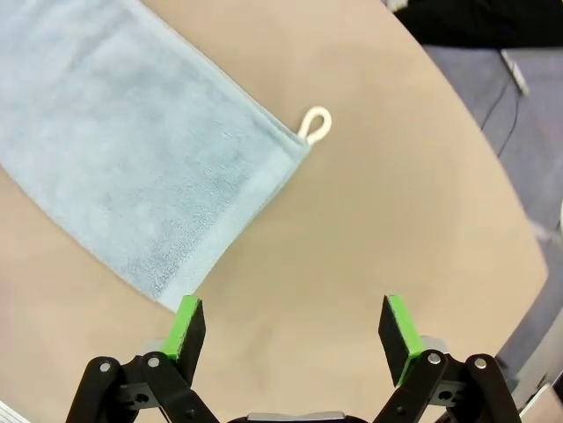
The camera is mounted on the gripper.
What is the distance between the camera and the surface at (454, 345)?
34.6 cm
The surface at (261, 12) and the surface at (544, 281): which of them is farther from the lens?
the surface at (544, 281)
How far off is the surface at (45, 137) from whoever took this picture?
19.3 cm
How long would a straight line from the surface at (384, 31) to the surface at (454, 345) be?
37.0 cm
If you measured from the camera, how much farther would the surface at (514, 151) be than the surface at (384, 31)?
111.5 cm
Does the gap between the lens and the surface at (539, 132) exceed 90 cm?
yes
